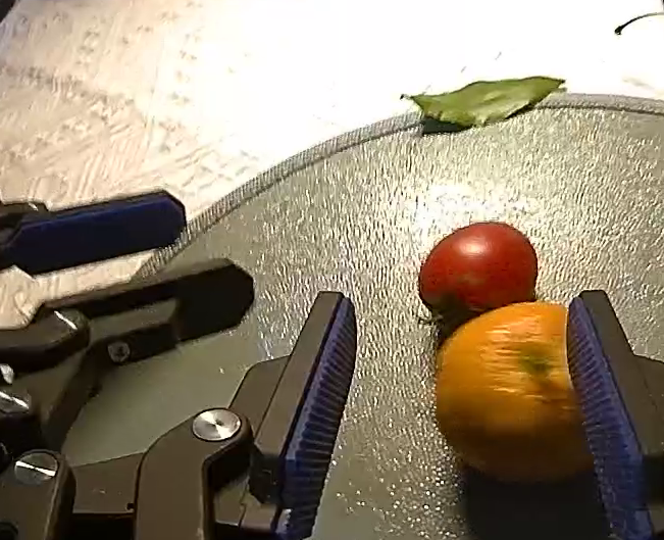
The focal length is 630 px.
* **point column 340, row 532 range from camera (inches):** 6.2
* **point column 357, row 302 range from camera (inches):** 7.7
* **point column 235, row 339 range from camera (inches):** 7.9
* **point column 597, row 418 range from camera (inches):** 3.6
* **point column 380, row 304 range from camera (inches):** 7.6
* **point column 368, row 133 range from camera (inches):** 9.3
